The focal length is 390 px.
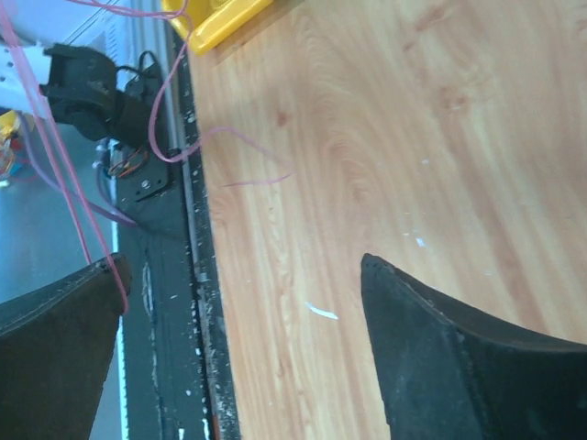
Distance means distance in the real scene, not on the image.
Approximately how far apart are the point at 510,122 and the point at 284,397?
0.303 meters

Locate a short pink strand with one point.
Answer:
(259, 182)

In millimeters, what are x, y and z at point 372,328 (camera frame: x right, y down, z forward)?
(26, 36, 134)

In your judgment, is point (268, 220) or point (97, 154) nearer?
point (268, 220)

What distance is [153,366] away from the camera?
0.437 m

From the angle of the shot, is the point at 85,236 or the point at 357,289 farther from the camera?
the point at 85,236

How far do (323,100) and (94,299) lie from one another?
1.134ft

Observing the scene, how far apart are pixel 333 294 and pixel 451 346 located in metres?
0.287

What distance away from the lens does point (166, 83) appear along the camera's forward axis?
1.764 feet

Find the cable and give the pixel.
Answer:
(53,166)

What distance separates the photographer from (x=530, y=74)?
1.069 feet

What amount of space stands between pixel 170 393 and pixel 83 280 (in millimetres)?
367

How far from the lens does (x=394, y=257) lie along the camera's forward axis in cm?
34.6

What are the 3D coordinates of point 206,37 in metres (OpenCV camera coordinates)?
(-0.106, -0.223, 0.468)

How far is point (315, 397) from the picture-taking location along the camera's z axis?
0.351m

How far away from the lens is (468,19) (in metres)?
0.358

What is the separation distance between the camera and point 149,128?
506 mm

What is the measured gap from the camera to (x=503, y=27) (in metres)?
0.343

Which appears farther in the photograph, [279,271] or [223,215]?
[223,215]
